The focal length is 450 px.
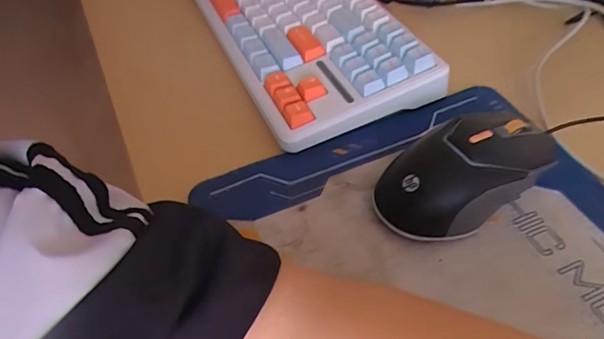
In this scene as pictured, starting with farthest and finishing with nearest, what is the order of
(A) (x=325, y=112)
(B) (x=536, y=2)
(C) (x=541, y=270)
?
1. (B) (x=536, y=2)
2. (A) (x=325, y=112)
3. (C) (x=541, y=270)

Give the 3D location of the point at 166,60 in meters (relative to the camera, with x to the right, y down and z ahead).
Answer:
(-0.154, -0.124, 0.506)

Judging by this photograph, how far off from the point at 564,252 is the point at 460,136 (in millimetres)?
88

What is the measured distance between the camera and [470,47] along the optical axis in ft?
1.576

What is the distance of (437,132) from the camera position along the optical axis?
279 millimetres

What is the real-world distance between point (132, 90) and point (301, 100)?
1.086 ft

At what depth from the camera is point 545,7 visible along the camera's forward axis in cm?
39.8

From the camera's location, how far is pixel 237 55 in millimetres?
399

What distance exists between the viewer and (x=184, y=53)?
0.477 meters

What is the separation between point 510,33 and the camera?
44.5cm

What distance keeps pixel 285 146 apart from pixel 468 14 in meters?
0.241

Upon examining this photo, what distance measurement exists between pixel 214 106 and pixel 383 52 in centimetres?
21.3

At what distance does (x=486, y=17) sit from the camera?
428 millimetres

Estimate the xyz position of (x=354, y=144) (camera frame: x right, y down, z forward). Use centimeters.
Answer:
(3.8, -1.8, 32.4)

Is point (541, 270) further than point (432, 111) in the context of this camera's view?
No

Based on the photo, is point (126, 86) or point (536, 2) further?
point (126, 86)

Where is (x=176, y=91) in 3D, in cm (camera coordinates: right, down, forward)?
(-14.7, -9.2, 52.2)

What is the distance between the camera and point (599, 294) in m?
0.235

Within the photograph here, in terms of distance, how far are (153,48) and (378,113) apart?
0.308m

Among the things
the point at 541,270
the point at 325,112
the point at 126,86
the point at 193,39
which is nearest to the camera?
the point at 541,270

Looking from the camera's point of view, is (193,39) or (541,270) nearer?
(541,270)

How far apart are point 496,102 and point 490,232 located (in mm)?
122

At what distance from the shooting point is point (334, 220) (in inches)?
11.14
